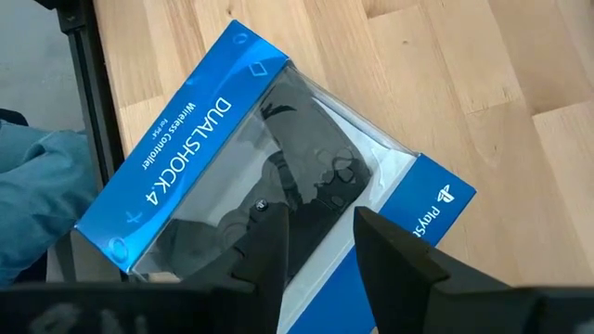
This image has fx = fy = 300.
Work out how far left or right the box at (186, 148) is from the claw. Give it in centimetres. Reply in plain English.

Approximately 8.0 centimeters to the left.

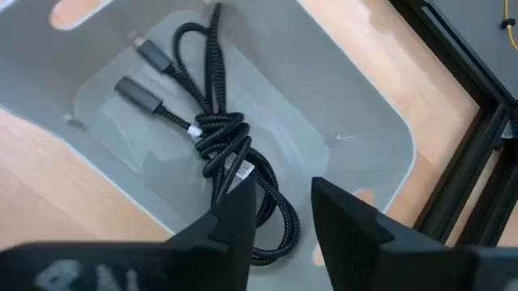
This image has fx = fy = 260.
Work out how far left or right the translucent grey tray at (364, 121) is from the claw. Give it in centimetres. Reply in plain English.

Approximately 6.5 centimeters to the right.

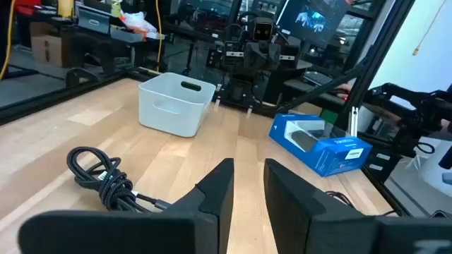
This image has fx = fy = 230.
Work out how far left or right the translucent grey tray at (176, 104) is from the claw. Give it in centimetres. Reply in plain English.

Approximately 11.3 centimeters to the left.

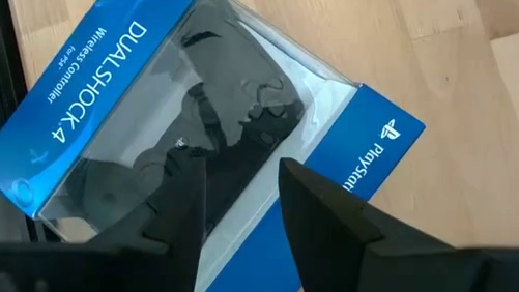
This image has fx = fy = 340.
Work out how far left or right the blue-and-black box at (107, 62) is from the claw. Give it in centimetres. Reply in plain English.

Approximately 7.1 centimeters to the left.

